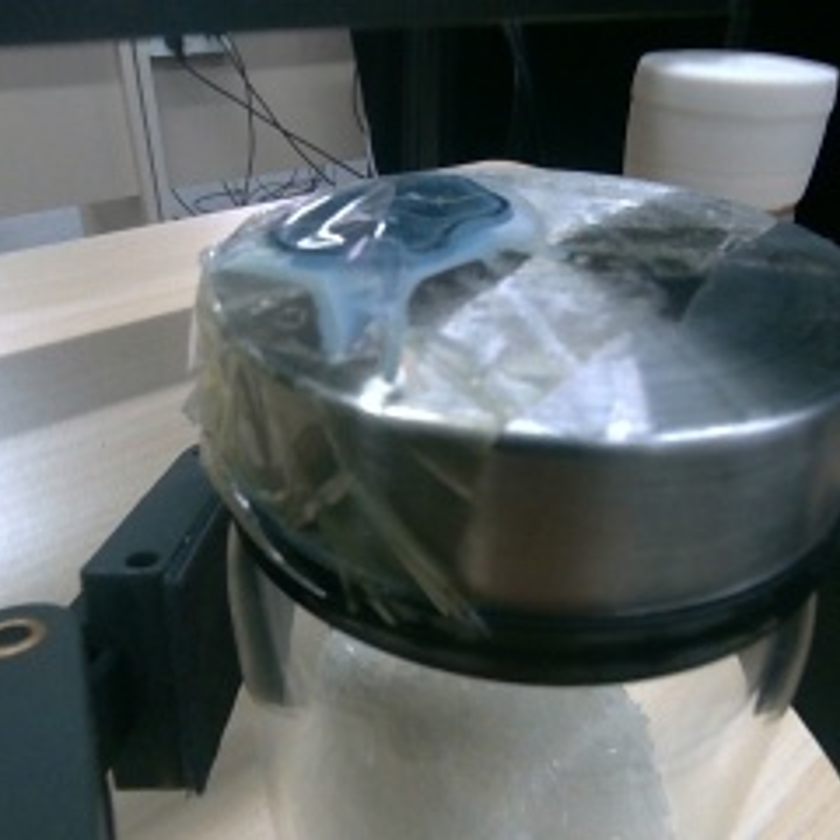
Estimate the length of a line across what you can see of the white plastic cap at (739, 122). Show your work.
Actual size: about 8.0 cm
Edge pixels: (634, 96), (817, 142)
Size in pixels = sqrt((817 - 634)^2 + (142 - 96)^2) = 189 px
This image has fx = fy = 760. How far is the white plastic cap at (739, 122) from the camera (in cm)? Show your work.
Depth = focal length * actual size / size in pixels = 760 * 8.0 / 189 = 32.2 cm
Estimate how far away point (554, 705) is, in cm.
6.5
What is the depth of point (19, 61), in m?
1.375
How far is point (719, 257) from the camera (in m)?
0.080
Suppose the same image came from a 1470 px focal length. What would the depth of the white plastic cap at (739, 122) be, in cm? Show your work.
Depth = focal length * actual size / size in pixels = 1470 * 8.0 / 189 = 62.2 cm
